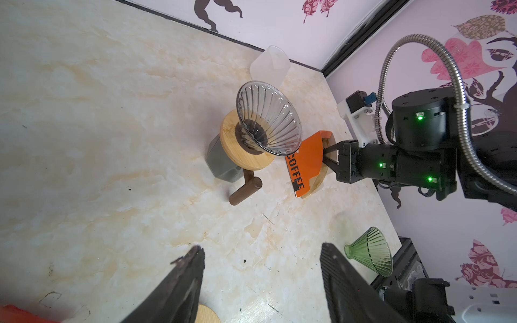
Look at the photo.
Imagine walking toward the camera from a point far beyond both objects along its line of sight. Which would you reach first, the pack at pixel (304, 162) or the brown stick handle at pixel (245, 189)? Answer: the pack
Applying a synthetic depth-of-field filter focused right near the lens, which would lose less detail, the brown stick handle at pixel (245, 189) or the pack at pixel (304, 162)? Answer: the brown stick handle
